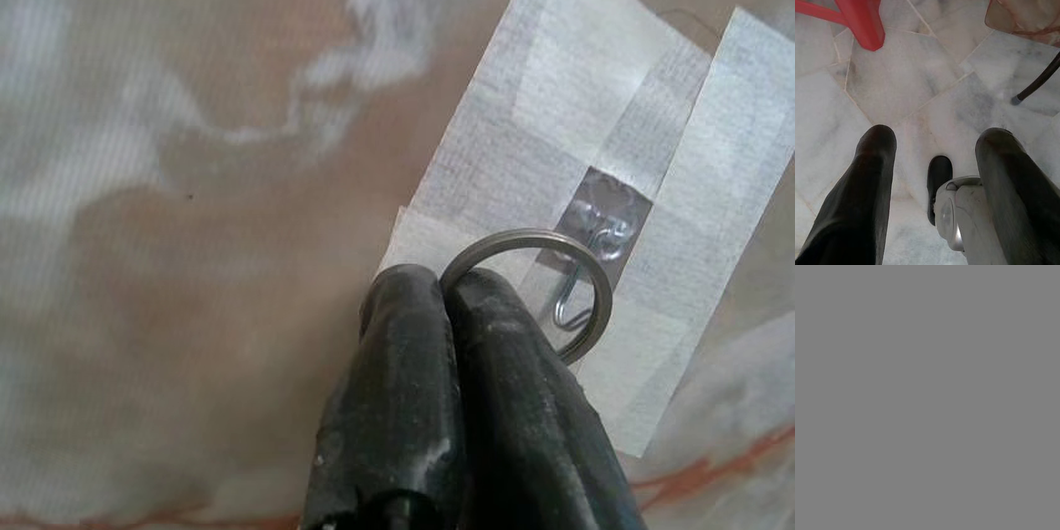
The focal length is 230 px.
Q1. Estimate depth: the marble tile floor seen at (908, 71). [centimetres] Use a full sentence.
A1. The marble tile floor seen at (908, 71) has a depth from the camera of 67.3 centimetres.

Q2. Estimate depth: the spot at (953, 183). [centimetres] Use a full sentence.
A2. The spot at (953, 183) has a depth from the camera of 34.1 centimetres.

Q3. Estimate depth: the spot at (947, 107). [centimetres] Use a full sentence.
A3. The spot at (947, 107) has a depth from the camera of 67.1 centimetres.

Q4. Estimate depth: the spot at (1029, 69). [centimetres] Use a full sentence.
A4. The spot at (1029, 69) has a depth from the camera of 68.9 centimetres.

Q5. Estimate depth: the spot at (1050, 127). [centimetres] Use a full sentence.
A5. The spot at (1050, 127) has a depth from the camera of 68.3 centimetres.

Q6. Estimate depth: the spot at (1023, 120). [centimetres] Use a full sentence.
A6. The spot at (1023, 120) has a depth from the camera of 67.9 centimetres.

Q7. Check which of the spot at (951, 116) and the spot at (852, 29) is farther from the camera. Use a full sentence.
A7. Looking at the spot at (951, 116) and the spot at (852, 29), the one further back is the spot at (951, 116).

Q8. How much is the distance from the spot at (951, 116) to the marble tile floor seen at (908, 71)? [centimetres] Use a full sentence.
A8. Taking depth into account, the spot at (951, 116) and the marble tile floor seen at (908, 71) are 18.5 centimetres apart.

